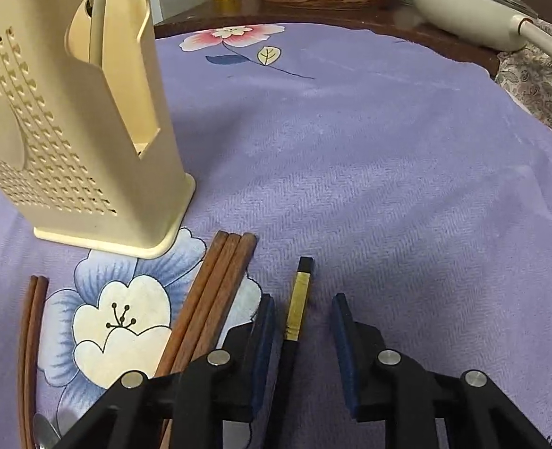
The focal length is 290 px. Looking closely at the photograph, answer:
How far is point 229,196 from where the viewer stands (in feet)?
0.555

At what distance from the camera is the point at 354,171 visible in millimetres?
169

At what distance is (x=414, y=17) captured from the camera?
1.545 feet

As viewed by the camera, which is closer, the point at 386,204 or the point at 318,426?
the point at 318,426

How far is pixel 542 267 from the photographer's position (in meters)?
0.115

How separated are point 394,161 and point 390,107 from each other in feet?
0.226

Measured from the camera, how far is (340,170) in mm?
171

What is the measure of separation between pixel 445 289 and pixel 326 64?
25.6cm

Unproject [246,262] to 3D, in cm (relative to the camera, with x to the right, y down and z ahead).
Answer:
(-1.5, 1.8, 14.0)

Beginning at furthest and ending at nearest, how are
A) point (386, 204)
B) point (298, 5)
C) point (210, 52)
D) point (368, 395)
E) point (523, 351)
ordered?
point (298, 5) → point (210, 52) → point (386, 204) → point (523, 351) → point (368, 395)

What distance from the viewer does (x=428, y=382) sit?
57 mm

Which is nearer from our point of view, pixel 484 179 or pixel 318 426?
pixel 318 426

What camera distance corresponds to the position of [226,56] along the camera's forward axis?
308mm

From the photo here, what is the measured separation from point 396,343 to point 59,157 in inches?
6.35

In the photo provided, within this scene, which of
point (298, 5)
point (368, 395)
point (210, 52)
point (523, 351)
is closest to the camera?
point (368, 395)

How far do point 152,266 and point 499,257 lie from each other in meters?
0.187

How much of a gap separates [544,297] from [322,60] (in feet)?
0.986

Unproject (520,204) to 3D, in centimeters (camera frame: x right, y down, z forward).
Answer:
(15.6, -1.3, 13.8)

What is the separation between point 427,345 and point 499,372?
4.1cm

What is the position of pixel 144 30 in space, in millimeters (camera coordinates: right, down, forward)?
(-58, -82, 95)

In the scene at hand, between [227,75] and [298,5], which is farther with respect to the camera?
[298,5]

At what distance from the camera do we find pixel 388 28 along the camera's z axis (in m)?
0.407

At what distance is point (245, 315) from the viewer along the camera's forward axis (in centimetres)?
12.6
